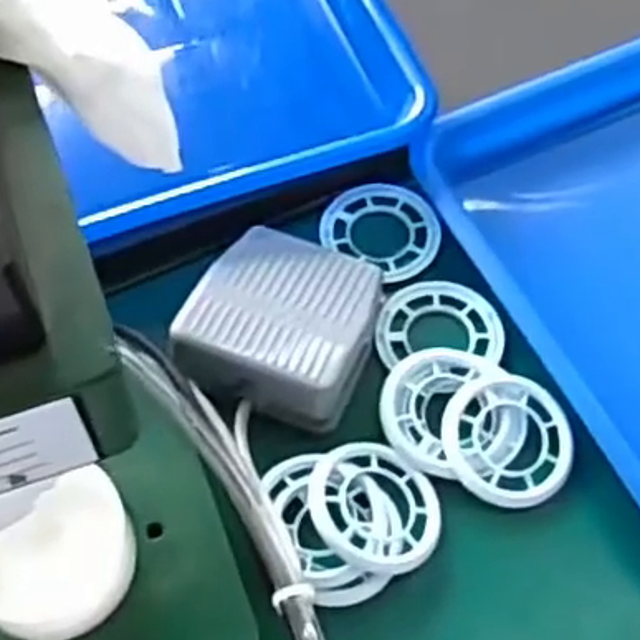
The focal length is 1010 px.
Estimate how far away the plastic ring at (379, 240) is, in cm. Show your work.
Edges: (318, 231), (442, 231)
Actual size ≈ 5.9 cm
Size in pixels = 442 - 318 = 124 px
Depth = focal length * actual size / size in pixels = 1010 * 5.9 / 124 = 48.1 cm
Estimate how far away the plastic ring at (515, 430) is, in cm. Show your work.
Edges: (507, 371), (507, 509)
Actual size ≈ 5.8 cm
Size in pixels = 509 - 371 = 138 px
Depth = focal length * actual size / size in pixels = 1010 * 5.8 / 138 = 42.4 cm
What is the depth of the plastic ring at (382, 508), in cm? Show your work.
Edges: (307, 507), (440, 507)
Actual size ≈ 5.4 cm
Size in pixels = 440 - 307 = 133 px
Depth = focal length * actual size / size in pixels = 1010 * 5.4 / 133 = 41.0 cm
